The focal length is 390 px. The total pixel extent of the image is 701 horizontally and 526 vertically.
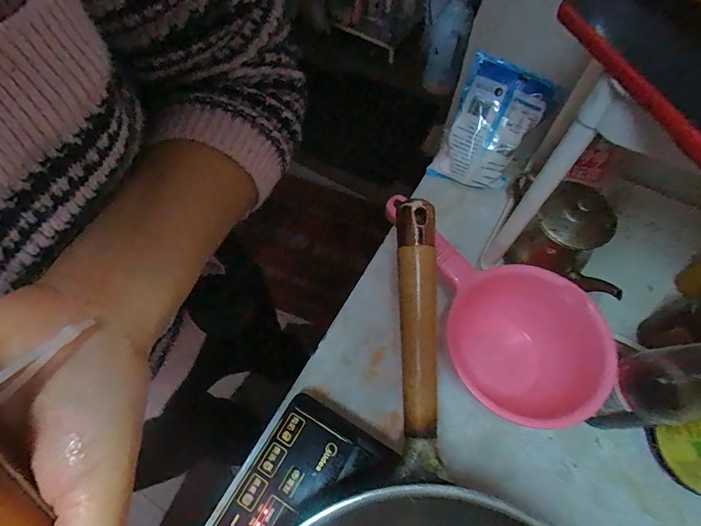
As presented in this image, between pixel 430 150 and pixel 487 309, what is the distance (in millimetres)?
296

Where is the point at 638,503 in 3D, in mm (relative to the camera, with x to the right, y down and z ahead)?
(301, 251, 407)

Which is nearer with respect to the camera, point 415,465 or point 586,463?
point 415,465

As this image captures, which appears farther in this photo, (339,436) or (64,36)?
(339,436)

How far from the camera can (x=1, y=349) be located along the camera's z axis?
0.423 ft

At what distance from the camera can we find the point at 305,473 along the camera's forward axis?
1.215 ft

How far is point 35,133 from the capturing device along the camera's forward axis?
0.134 m

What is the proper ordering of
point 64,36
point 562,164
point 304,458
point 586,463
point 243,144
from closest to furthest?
point 64,36 < point 243,144 < point 562,164 < point 304,458 < point 586,463

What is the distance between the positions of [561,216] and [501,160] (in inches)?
6.07

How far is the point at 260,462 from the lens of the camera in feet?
1.230

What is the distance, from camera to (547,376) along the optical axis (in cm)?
44.1

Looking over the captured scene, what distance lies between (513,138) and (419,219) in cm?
29.1

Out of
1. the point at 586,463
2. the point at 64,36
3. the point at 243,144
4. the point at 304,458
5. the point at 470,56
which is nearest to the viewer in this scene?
the point at 64,36

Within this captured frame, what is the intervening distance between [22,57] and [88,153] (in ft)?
0.135

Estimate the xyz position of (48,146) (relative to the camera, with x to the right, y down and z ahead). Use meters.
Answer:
(-0.110, -0.042, 0.142)

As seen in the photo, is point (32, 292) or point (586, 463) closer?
point (32, 292)

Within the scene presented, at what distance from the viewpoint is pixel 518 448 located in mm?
432

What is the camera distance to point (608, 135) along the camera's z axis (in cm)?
26.9

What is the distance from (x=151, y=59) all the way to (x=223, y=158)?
62mm

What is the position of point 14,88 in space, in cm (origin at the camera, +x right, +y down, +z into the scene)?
(-10.6, -5.5, 12.3)

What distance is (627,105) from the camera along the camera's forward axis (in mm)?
238

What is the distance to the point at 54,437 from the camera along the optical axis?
118 mm

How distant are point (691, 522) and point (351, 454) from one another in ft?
1.165
